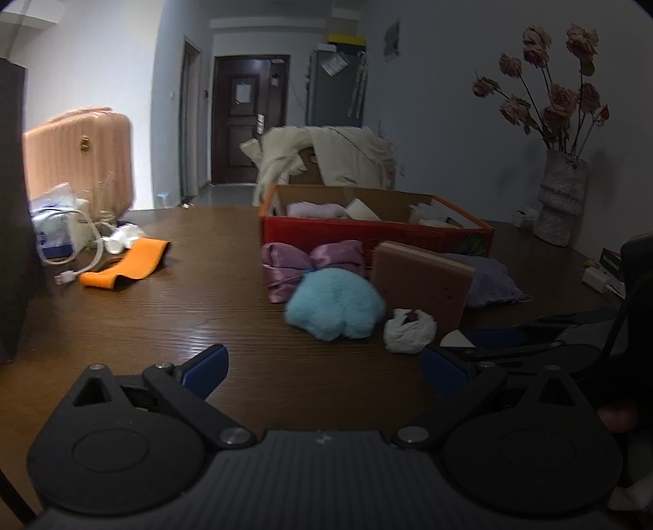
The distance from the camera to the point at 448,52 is 116 centimetres.
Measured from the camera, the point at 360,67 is 256 centimetres away.
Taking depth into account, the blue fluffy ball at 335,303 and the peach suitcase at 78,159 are 52 centimetres apart.
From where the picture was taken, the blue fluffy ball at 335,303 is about 27 centimetres away.
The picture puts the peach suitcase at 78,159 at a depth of 39 centimetres.
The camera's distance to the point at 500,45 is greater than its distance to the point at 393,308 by 48 centimetres.
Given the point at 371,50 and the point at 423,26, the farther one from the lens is the point at 371,50.
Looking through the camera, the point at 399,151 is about 195 centimetres away.
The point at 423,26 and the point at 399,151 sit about 91 centimetres from each other.
